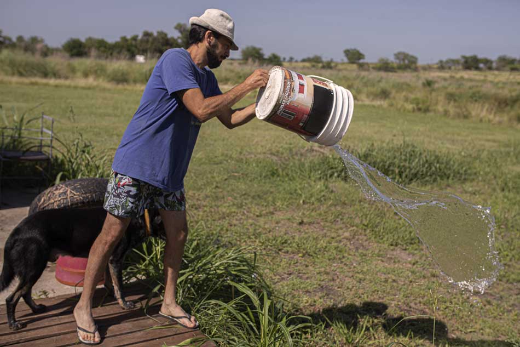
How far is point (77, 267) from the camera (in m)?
3.775
